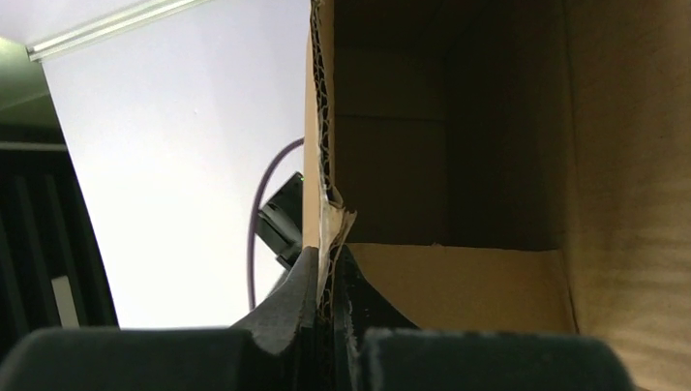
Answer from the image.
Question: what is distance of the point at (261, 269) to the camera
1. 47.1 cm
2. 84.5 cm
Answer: 2

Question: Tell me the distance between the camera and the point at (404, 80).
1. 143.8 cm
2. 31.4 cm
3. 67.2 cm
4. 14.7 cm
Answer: 2

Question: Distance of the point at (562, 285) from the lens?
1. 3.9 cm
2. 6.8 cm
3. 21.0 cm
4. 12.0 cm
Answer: 3

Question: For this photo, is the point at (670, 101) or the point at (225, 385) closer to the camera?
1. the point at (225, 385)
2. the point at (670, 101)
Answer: 1

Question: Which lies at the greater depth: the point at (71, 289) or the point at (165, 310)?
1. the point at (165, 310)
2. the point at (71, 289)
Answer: 2

